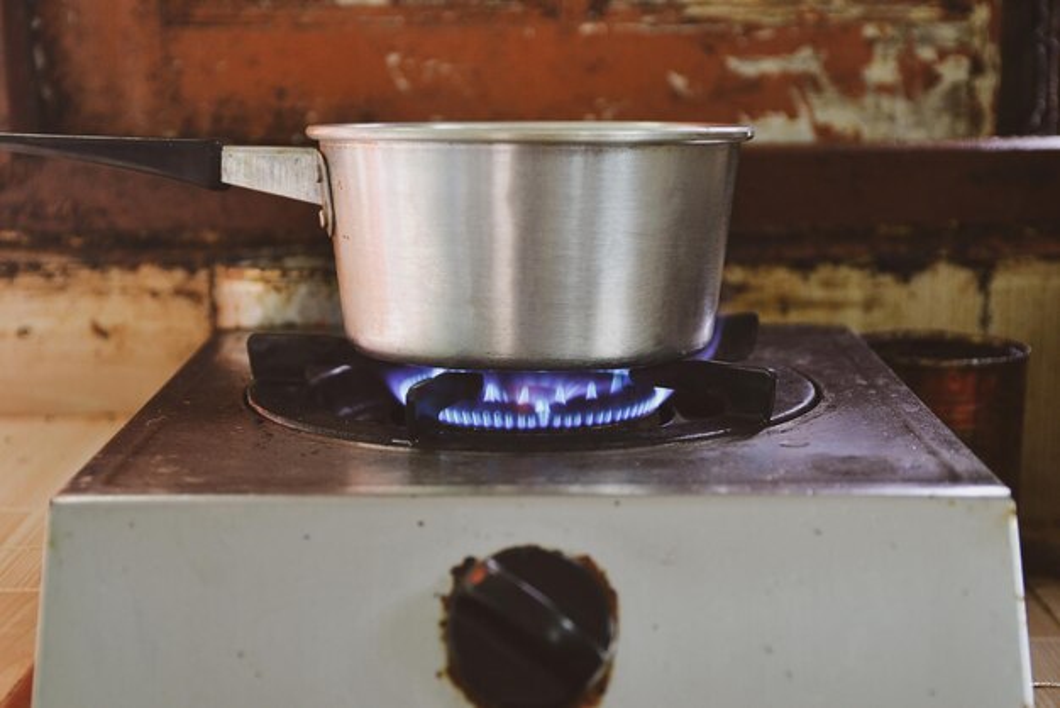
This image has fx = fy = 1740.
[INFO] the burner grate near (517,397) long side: 0.22 metres
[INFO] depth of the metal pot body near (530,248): 0.64 metres
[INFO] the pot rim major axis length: 0.16 metres
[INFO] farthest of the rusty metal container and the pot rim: the rusty metal container
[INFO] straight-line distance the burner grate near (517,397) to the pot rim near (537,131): 0.12 metres
